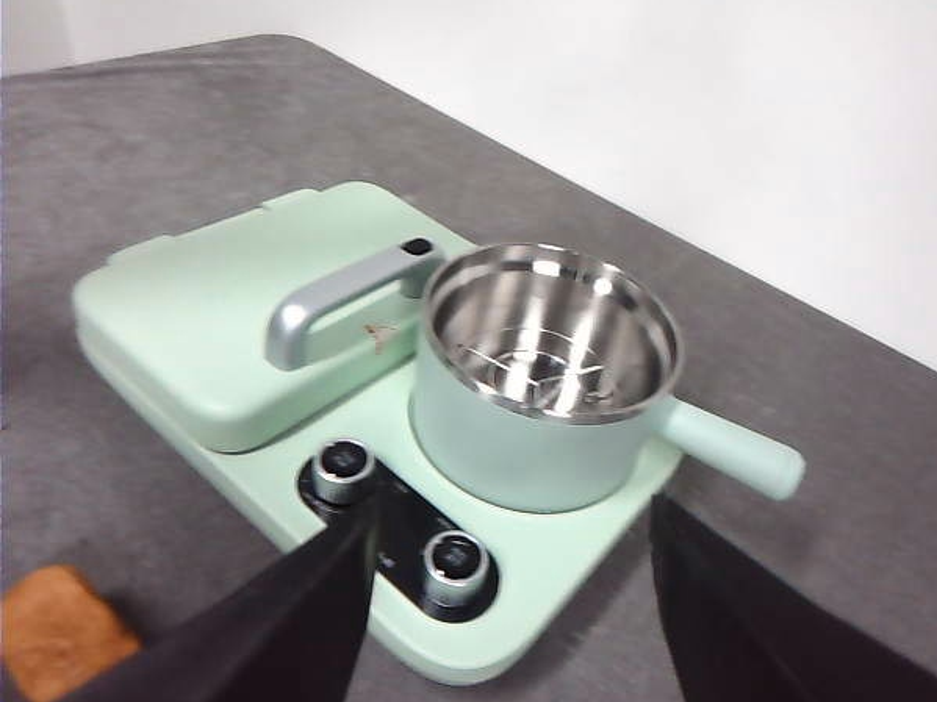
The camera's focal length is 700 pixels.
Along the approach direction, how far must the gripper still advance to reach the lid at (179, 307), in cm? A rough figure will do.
Something like 32 centimetres.
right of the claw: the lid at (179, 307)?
No.
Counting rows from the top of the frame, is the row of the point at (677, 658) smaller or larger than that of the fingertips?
The row number is larger for the point at (677, 658).
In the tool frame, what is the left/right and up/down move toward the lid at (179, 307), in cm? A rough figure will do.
Shift 21 centimetres to the left and 6 centimetres down.
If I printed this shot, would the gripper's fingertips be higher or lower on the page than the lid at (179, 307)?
The gripper's fingertips are lower in the shot.
